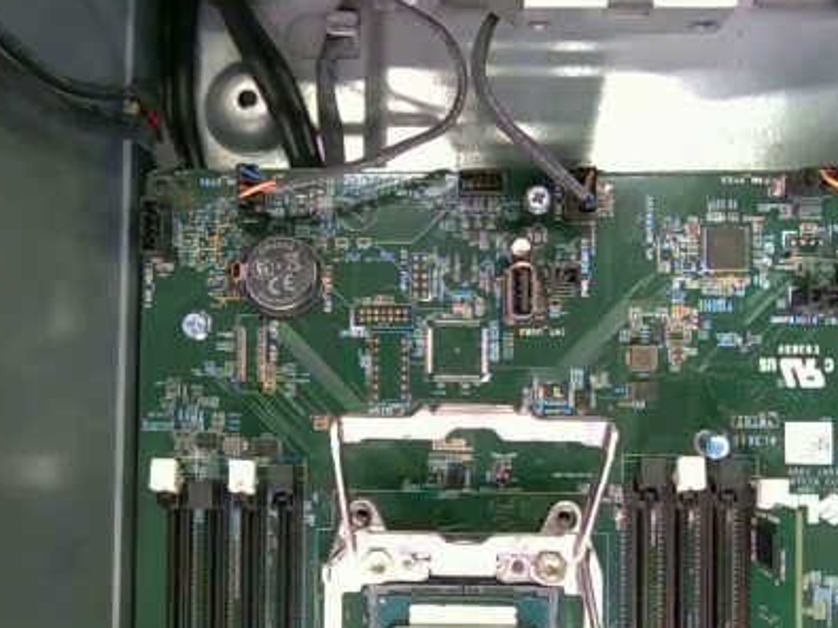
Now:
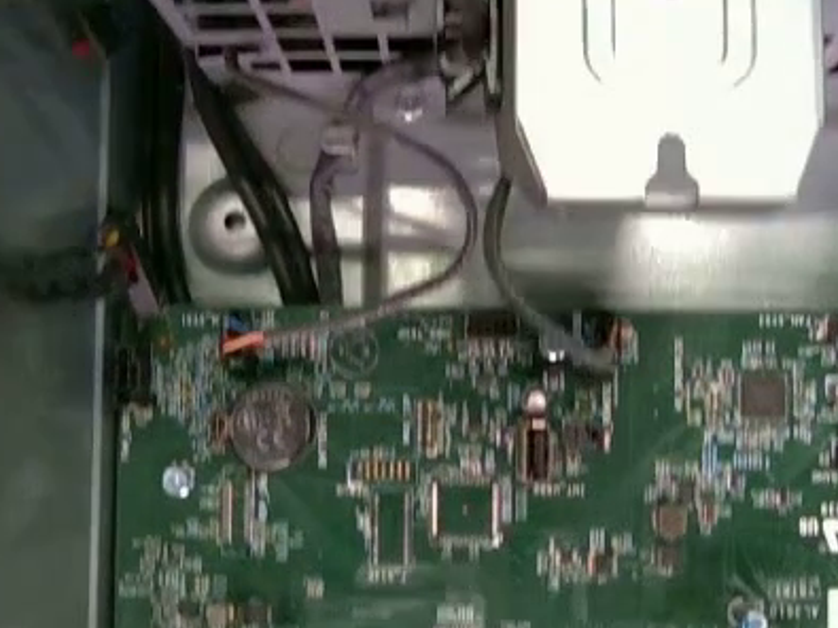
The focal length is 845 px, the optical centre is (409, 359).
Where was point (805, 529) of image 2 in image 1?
[764, 366]
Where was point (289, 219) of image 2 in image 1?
[297, 97]
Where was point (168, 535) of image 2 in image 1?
[188, 375]
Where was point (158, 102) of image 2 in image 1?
out of view
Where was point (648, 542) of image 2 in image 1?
[622, 378]
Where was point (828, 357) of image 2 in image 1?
[785, 213]
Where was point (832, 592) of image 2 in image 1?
[789, 424]
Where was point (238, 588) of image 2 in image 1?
[251, 424]
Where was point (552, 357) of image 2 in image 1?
[536, 208]
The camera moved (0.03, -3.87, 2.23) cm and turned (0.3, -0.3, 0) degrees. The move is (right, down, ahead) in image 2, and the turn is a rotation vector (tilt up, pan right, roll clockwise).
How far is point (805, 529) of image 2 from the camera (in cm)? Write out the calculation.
Same point in image 1: (764, 366)
Lens distortion: small
Without the rotation = (764, 366) rotated by (-0.3, 0.3, 0) degrees = (769, 370)
Parallax in y = 370 − 529 = -159 px
Pixels from centre = 370 − 359 = 11 px
Depth = (focal length × move down − pixels from centre × move ahead) / parallax = (845 × (-3.87) − 11 × 2.23) / (-159) = (-3270.15 − 24.53) / (-159) = -3294.68 / (-159) = 20.7 cm
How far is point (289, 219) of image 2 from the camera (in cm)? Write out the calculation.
Same point in image 1: (297, 97)
Lens distortion: small
Without the rotation = (297, 97) rotated by (-0.3, 0.3, 0) degrees = (302, 102)
Parallax in y = 102 − 219 = -117 px
Pixels from centre = 102 − 359 = -257 px
Depth = (focal length × move down − pixels from centre × move ahead) / parallax = (845 × (-3.87) − (-257) × 2.23) / (-117) = (-3270.15 − (-573.11)) / (-117) = -2697.04 / (-117) = 23.1 cm
